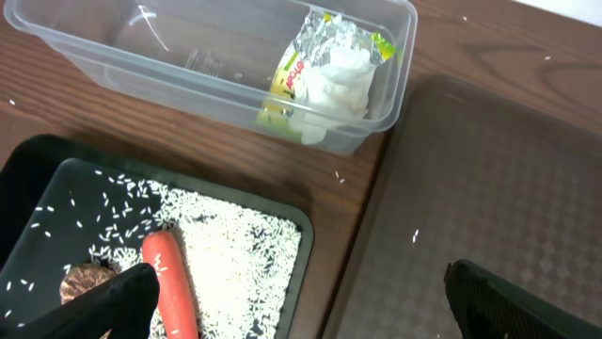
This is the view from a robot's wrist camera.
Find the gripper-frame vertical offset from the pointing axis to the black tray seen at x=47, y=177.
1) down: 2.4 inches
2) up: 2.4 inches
1) down: 2.4 inches
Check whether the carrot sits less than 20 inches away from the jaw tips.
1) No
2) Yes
2) Yes
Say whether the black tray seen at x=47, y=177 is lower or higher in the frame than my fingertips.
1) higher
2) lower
1) higher
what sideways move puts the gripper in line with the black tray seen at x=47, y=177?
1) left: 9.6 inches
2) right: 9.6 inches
1) left: 9.6 inches
